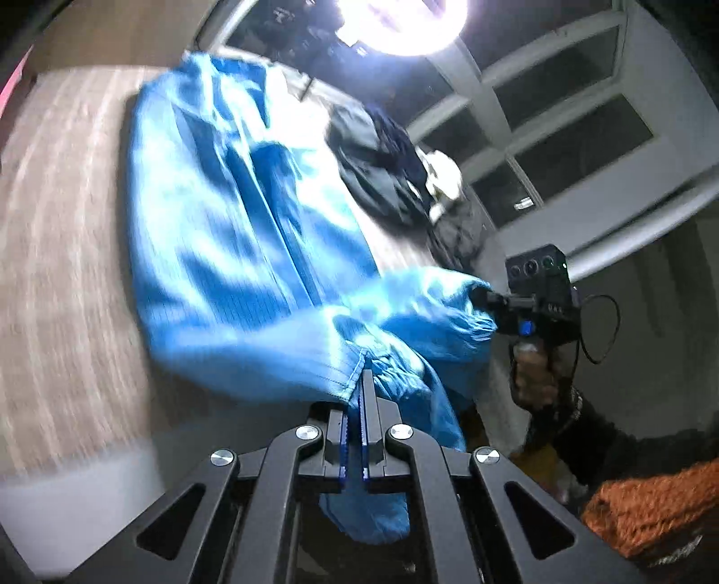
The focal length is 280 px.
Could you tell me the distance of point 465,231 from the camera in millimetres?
642

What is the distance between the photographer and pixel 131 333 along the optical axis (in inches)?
6.77

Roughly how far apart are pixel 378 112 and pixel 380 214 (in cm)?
27.1

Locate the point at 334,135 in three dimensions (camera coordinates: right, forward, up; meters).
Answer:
(-0.042, 0.503, 0.350)

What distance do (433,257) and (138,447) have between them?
64.2 centimetres

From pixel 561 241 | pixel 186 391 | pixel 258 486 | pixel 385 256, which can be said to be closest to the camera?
pixel 258 486

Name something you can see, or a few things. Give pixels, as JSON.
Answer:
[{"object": "blue garment", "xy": [234, 234]}, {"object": "striped bed", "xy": [59, 252]}]

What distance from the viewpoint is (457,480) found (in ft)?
0.20

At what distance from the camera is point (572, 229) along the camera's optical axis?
1.31m

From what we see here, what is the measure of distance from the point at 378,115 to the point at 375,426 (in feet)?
2.15

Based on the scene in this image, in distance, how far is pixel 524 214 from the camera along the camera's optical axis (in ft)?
5.01

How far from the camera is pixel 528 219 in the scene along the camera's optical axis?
4.981 ft

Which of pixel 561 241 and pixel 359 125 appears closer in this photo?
pixel 359 125

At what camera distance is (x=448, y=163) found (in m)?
0.64

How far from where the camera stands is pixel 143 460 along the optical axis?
0.14 metres

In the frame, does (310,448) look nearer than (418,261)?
Yes

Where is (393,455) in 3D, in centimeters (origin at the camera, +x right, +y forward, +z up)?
(1.2, 7.3, -4.6)

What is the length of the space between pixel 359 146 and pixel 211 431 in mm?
543
